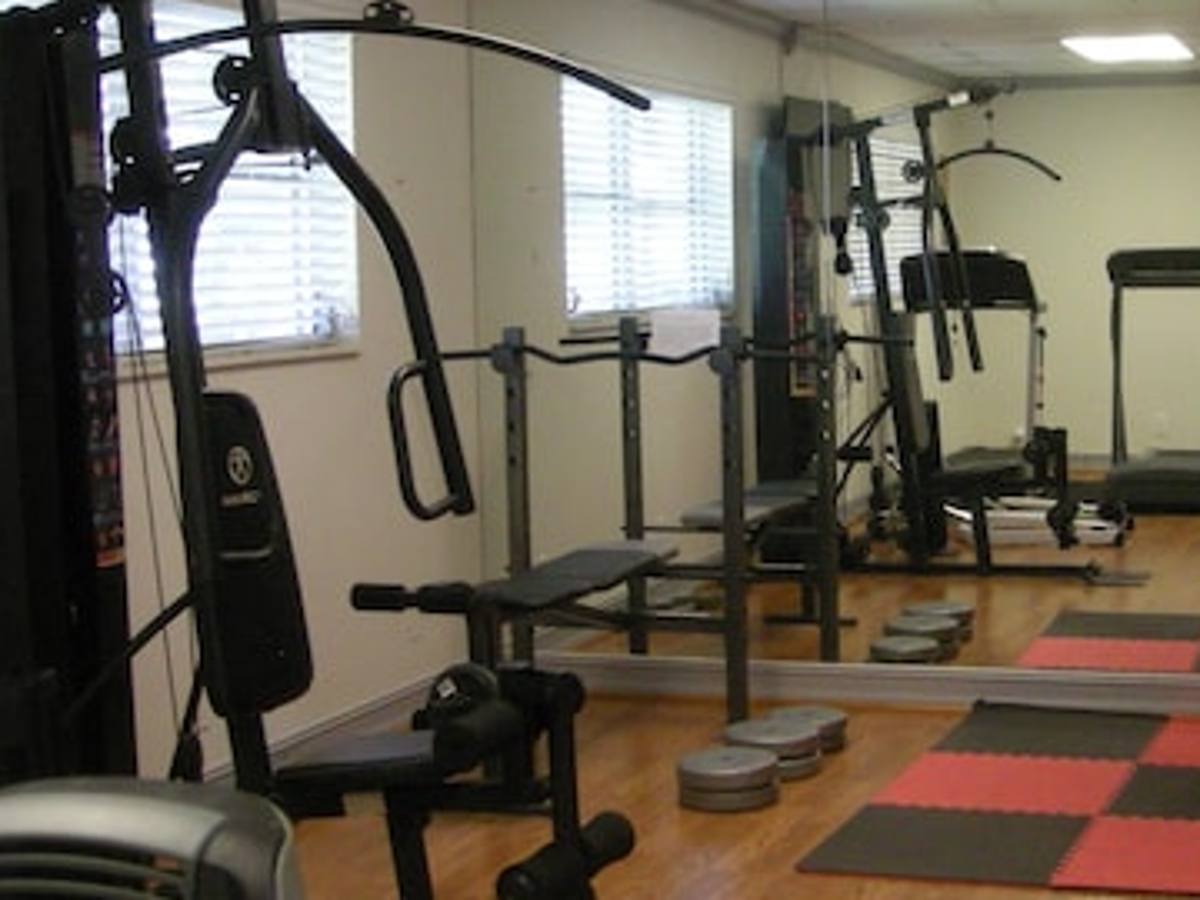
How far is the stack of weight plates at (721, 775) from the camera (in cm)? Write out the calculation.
Edges: (676, 778), (779, 778)
True size: about 24.7 cm
Size in pixels = 779 - 676 = 103 px
Focal length: about 1890 px
Distance = focal length * true size / size in pixels = 1890 * 24.7 / 103 = 453.2 cm
